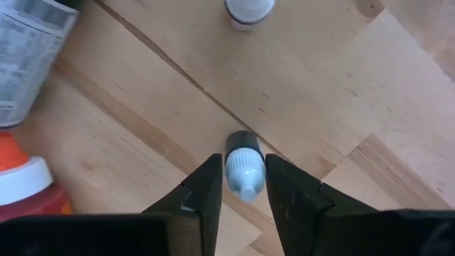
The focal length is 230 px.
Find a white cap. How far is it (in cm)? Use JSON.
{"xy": [25, 178], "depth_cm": 11.3}
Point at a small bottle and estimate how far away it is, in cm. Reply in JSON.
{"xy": [245, 166], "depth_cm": 9.7}
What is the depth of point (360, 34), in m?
0.111
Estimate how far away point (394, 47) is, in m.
0.112
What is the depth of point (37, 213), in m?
0.114
